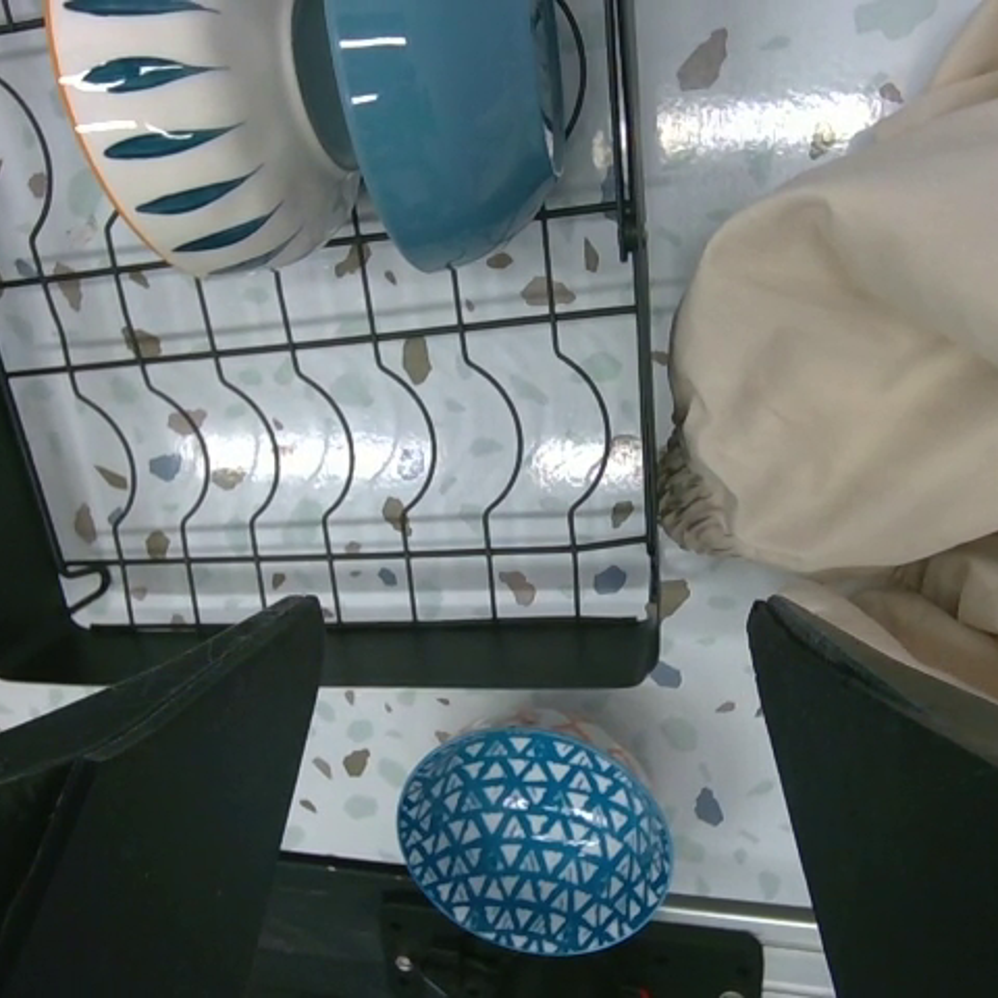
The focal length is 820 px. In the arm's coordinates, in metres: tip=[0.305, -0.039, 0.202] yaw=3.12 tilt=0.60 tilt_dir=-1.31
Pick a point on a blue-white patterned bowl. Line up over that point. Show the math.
Blue-white patterned bowl: pixel (202, 102)
Going straight down, the gripper lands at: (626, 413)
Offset right in the picture ≈ -0.104 m
Offset up in the picture ≈ 0.100 m
Picture right, in the arm's axes = (cos(yaw), sin(yaw)) = (cos(3.12), sin(3.12)) = (-1.000, 0.022)
Picture up, in the arm's axes = (-sin(yaw), cos(yaw)) = (-0.022, -1.000)
Move = offset right × picture right + offset up × picture up = -0.104 × (-1.000, 0.022) + 0.100 × (-0.022, -1.000) = (0.102, -0.102) m
New position = tip + move = (0.305, -0.039) + (0.102, -0.102) = (0.407, -0.141) m
Length of the move = √(0.102² + (-0.102)²) = 0.144 m
Lined up before moving (within 0.02 m)? 0.144 ≥ 0.02, so no
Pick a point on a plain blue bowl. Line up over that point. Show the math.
Plain blue bowl: pixel (452, 98)
Going straight down, the gripper lands at: (626, 413)
Offset right in the picture ≈ -0.037 m
Offset up in the picture ≈ 0.099 m
Picture right, in the arm's axes = (cos(yaw), sin(yaw)) = (cos(3.12), sin(3.12)) = (-1.000, 0.022)
Picture up, in the arm's axes = (-sin(yaw), cos(yaw)) = (-0.022, -1.000)
Move = offset right × picture right + offset up × picture up = -0.037 × (-1.000, 0.022) + 0.099 × (-0.022, -1.000) = (0.035, -0.100) m
New position = tip + move = (0.305, -0.039) + (0.035, -0.100) = (0.340, -0.139) m
Length of the move = √(0.035² + (-0.100)²) = 0.106 m
Lined up before moving (within 0.02 m)? 0.106 ≥ 0.02, so no
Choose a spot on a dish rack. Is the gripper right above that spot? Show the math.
Dish rack: pixel (161, 452)
Going straight down, the gripper lands at: (626, 413)
Offset right in the picture ≈ -0.215 m
Offset up in the picture ≈ -0.027 m
Picture right, in the arm's axes = (cos(yaw), sin(yaw)) = (cos(3.12), sin(3.12)) = (-1.000, 0.022)
Picture up, in the arm's axes = (-sin(yaw), cos(yaw)) = (-0.022, -1.000)
Move = offset right × picture right + offset up × picture up = -0.215 × (-1.000, 0.022) + (-0.027) × (-0.022, -1.000) = (0.216, 0.022) m
New position = tip + move = (0.305, -0.039) + (0.216, 0.022) = (0.521, -0.017) m
Length of the move = √(0.216² + 0.022²) = 0.217 m
Lined up (within 0.02 m)? 0.217 ≥ 0.02, so no
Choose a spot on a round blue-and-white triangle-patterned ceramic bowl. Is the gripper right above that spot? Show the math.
Round blue-and-white triangle-patterned ceramic bowl: pixel (535, 836)
Going straight down, the gripper lands at: (626, 413)
Offset right in the picture ≈ -0.037 m
Offset up in the picture ≈ -0.205 m
Picture right, in the arm's axes = (cos(yaw), sin(yaw)) = (cos(3.12), sin(3.12)) = (-1.000, 0.022)
Picture up, in the arm's axes = (-sin(yaw), cos(yaw)) = (-0.022, -1.000)
Move = offset right × picture right + offset up × picture up = -0.037 × (-1.000, 0.022) + (-0.205) × (-0.022, -1.000) = (0.042, 0.204) m
New position = tip + move = (0.305, -0.039) + (0.042, 0.204) = (0.347, 0.165) m
Length of the move = √(0.042² + 0.204²) = 0.208 m
Lined up (within 0.02 m)? 0.208 ≥ 0.02, so no
